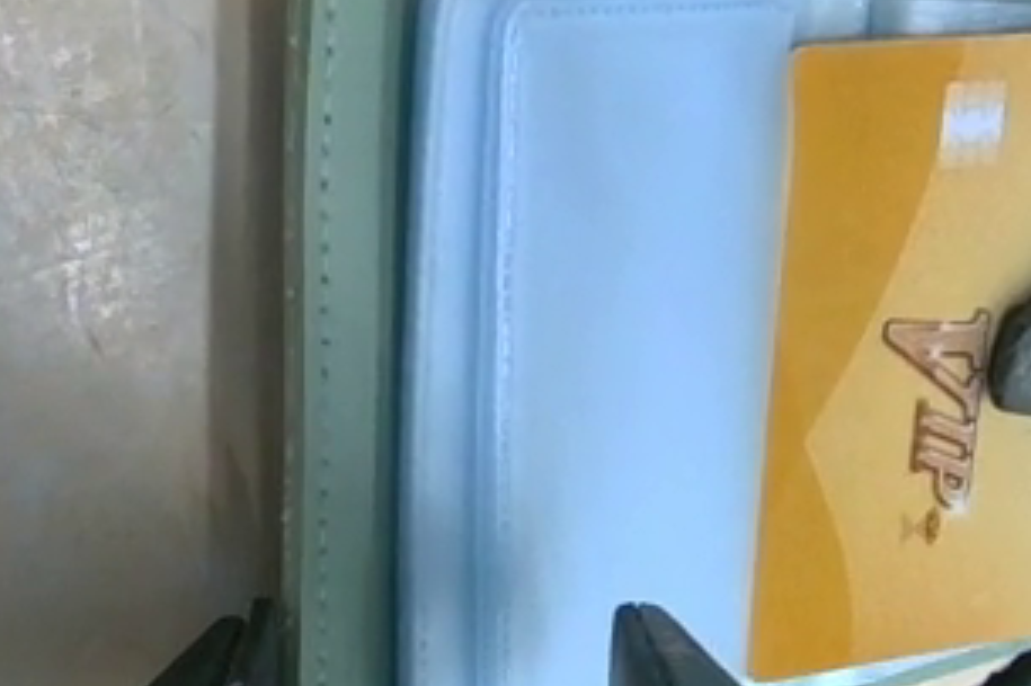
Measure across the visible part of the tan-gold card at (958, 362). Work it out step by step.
Actual size ≈ 8.3 cm
Edges: (937, 650), (983, 40)
Apparent size = sqrt((983 - 937)^2 + (650 - 40)^2) = 612 px
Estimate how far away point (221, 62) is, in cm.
13.2
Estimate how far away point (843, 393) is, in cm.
18.3
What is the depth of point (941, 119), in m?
0.174
